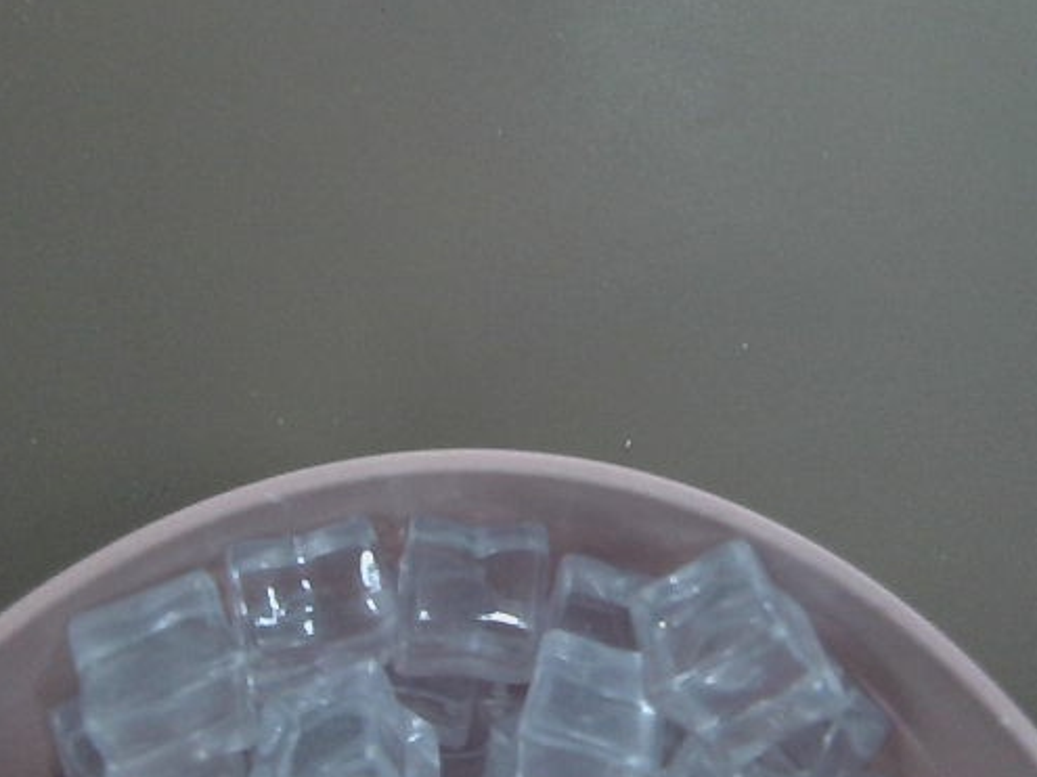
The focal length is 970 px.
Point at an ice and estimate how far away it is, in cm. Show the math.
Pixel: (160, 660)
Edges: (128, 597), (191, 766)
Span in pixels = sqrt((191 - 128)**2 + (766 - 597)**2) = 180 px
Actual span ~ 2.6 cm
Depth = focal length * actual span / span in pixels = 970 * 2.6 / 180 = 14.0 cm
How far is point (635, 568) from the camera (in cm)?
16.5
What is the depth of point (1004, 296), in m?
0.266
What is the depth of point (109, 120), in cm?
27.1
